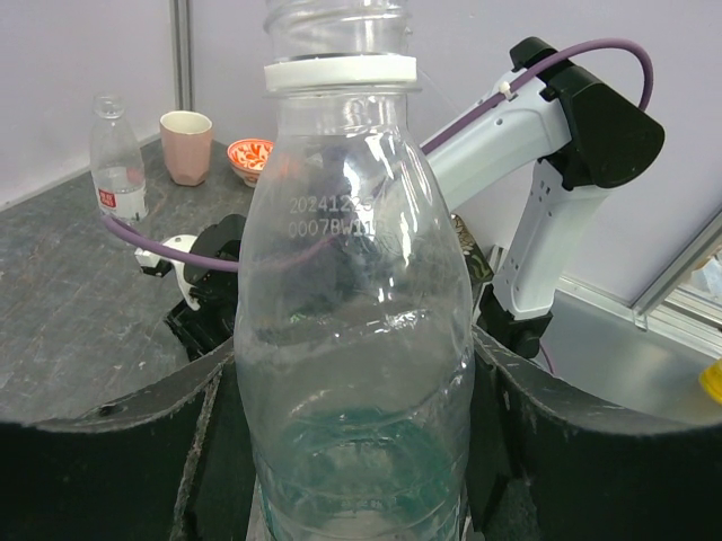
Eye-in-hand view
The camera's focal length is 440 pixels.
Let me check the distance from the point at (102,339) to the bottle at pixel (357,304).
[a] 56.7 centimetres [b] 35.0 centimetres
[a]
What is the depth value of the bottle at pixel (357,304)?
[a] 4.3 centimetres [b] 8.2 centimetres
[b]
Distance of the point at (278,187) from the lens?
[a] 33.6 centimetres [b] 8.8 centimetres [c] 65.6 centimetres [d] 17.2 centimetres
[b]
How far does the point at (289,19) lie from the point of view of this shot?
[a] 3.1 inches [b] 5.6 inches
[a]
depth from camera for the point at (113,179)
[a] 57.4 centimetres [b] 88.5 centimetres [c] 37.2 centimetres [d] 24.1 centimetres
[a]
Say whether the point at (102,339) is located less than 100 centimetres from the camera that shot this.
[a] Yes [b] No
[a]
